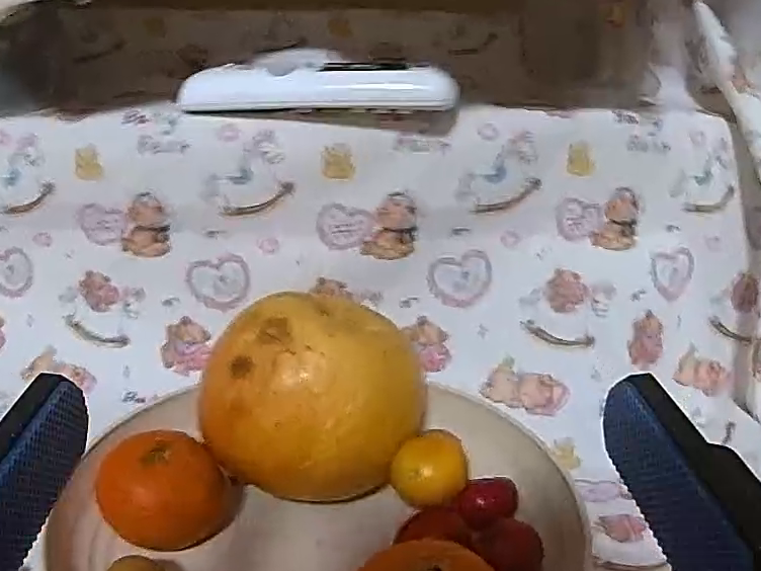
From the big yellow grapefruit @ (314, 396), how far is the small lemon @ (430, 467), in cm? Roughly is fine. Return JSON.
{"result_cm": 5}
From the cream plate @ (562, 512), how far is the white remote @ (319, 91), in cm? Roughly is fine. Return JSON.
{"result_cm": 22}
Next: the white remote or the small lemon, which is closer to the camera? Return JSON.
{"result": "small lemon"}
